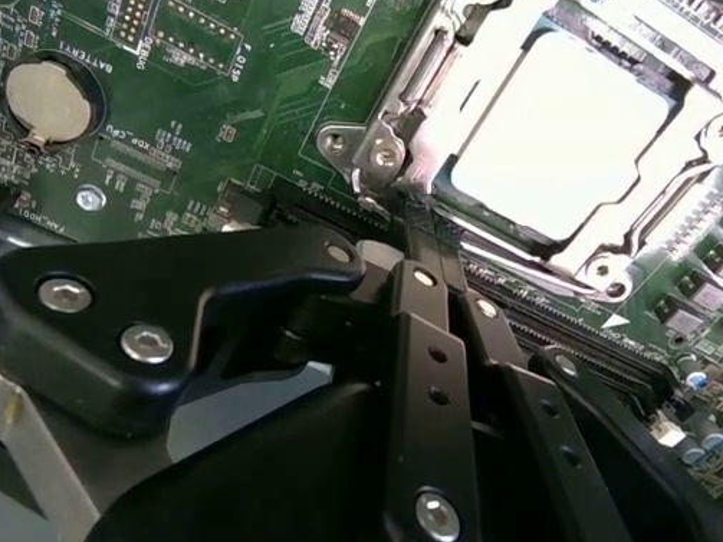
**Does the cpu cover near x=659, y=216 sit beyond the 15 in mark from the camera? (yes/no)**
no

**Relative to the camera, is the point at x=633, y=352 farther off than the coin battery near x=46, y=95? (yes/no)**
yes

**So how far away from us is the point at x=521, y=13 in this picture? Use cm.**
12.4 cm

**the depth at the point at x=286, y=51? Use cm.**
13.6 cm

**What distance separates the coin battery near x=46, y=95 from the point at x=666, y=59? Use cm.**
14.6 cm

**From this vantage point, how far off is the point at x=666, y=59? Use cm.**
13.0 cm

